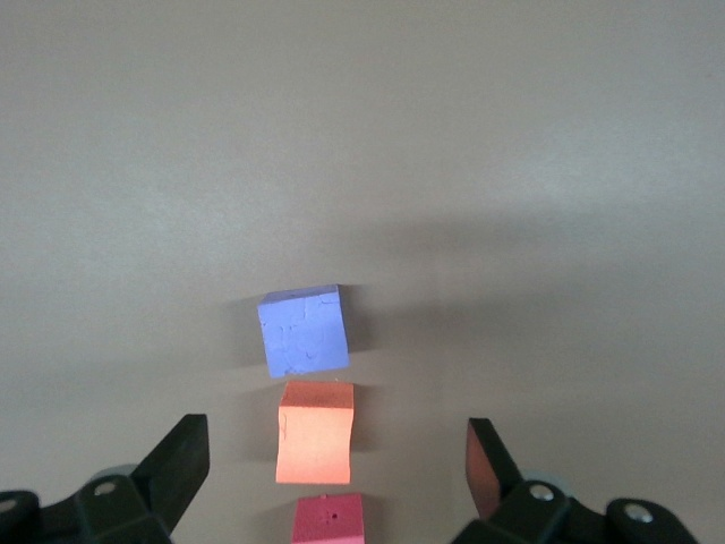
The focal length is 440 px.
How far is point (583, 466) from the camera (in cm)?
42.5
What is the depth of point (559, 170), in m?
0.39
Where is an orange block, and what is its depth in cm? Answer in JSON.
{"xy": [303, 427], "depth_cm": 16.1}
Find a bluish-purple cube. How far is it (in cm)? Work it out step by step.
Pixel: (303, 328)
Edge pixels: (263, 336), (343, 324)
Size in the image = sqrt((343 - 263)^2 + (336 - 324)^2) = 81 px
True size ≈ 6.1 cm
Distance from the camera = focal length * true size / size in the image = 440 * 6.1 / 81 = 33.1 cm
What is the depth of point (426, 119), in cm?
38.0
